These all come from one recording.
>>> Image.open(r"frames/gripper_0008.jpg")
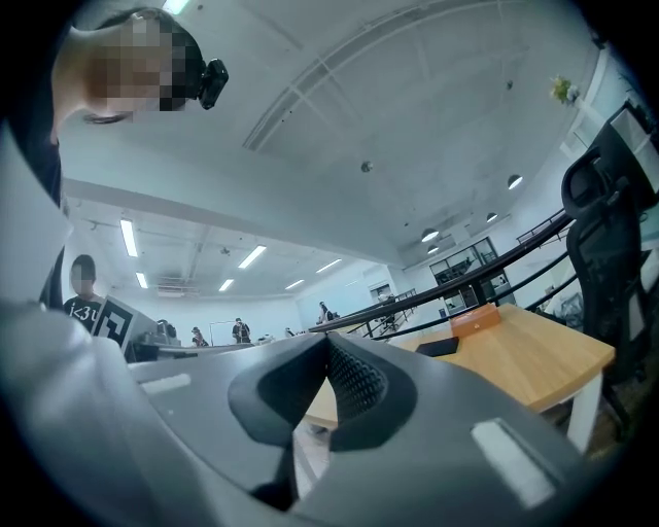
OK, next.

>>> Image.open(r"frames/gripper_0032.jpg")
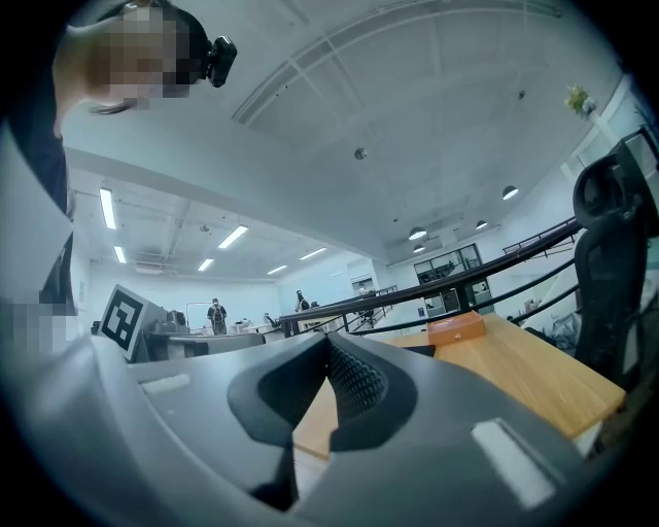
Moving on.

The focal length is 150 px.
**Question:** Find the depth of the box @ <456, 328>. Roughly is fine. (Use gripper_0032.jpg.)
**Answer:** 0.5 m

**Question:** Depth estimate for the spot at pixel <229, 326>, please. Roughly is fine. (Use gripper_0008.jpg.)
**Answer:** 5.0 m

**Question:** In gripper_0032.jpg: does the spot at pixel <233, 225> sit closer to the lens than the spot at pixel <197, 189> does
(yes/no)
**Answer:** no

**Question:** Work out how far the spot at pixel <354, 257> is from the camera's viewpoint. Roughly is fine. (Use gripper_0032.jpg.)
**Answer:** 6.0 m

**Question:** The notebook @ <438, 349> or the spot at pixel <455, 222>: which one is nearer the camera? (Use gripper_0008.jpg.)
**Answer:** the notebook @ <438, 349>

